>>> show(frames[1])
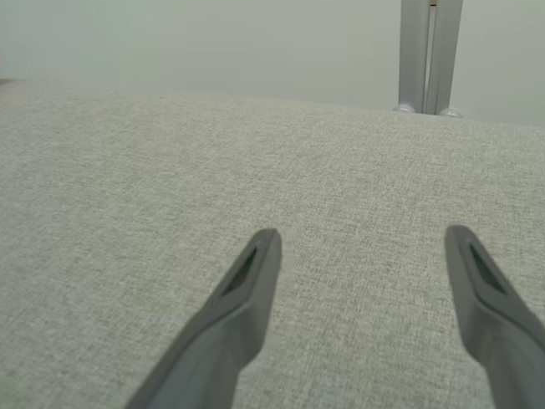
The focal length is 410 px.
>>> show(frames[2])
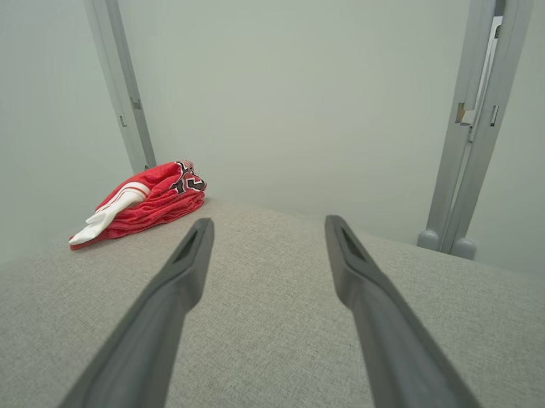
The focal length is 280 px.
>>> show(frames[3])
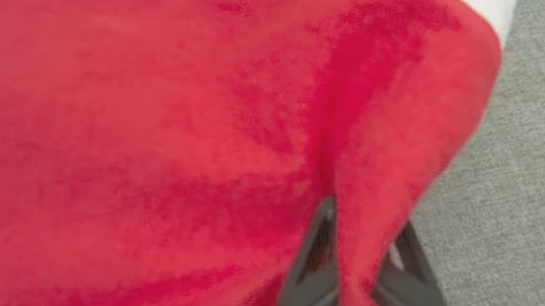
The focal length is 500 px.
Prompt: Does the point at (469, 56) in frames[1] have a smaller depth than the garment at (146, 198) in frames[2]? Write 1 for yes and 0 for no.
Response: 0

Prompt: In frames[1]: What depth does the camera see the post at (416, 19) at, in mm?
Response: 513 mm

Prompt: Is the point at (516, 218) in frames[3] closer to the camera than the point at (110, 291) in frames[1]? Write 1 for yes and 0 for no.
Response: 1

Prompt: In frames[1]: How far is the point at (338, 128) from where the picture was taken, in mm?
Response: 272 mm

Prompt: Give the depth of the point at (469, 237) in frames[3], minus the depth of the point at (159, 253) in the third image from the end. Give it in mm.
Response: -60 mm

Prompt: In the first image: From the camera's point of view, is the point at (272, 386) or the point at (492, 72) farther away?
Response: the point at (492, 72)

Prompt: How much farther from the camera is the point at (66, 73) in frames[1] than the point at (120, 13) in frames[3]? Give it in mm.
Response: 713 mm

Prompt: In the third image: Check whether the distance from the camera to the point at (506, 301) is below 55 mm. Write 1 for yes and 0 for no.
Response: 0

